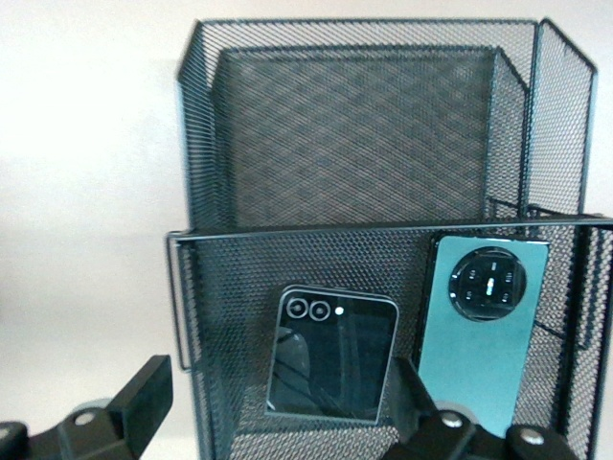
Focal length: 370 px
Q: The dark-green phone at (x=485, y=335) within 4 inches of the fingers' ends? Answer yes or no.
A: No
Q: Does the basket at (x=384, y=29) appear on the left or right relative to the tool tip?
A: Should be right.
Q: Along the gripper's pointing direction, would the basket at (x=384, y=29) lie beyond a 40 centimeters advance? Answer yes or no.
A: No
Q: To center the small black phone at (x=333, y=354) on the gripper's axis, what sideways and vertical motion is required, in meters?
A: It's 0.026 meters right and 0.022 meters down.
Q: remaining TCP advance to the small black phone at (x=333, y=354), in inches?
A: 2.3 inches along the approach axis.
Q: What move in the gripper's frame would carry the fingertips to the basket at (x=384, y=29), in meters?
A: Move 0.070 meters right, 0.200 meters up and 0.142 meters forward.
